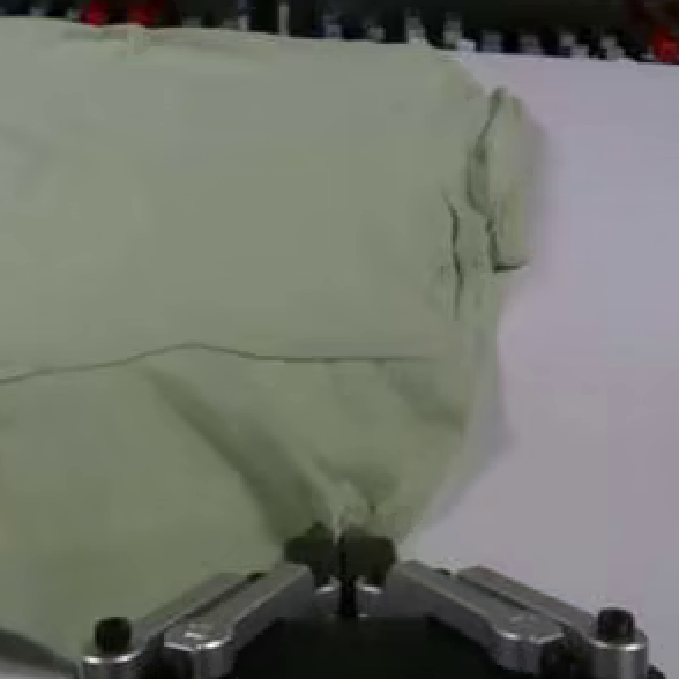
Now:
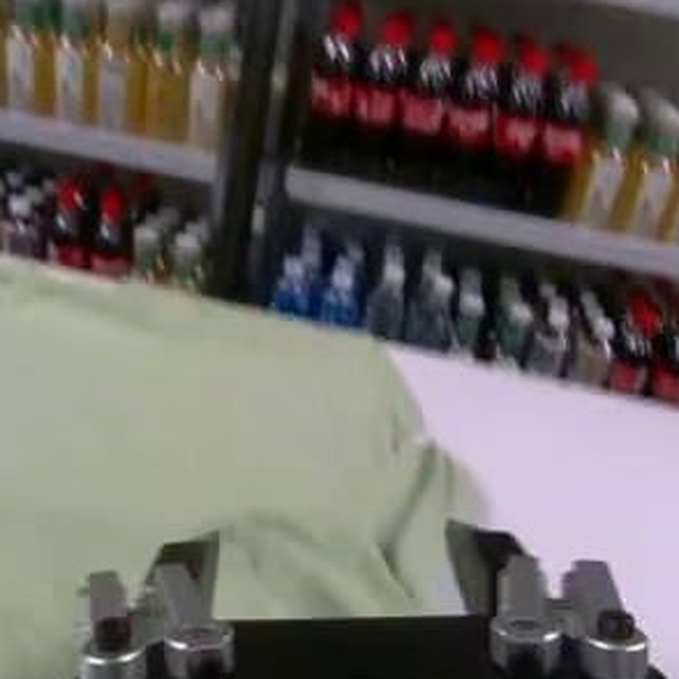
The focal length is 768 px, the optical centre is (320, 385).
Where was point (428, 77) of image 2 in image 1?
out of view
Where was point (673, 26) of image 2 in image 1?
out of view
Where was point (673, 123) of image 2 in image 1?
out of view
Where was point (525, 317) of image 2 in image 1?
hidden
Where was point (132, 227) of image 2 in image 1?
hidden
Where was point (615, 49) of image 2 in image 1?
out of view
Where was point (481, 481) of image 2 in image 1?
[544, 124]
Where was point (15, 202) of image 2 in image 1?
hidden
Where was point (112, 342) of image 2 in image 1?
[222, 68]
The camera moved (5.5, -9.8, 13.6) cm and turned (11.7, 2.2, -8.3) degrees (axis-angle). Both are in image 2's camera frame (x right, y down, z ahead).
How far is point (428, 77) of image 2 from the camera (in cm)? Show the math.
Match in image 1: out of view, so can't triangulate
Depth ~ 113.4 cm
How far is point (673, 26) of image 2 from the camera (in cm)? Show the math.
Match in image 1: out of view, so can't triangulate
Depth ~ 134.9 cm
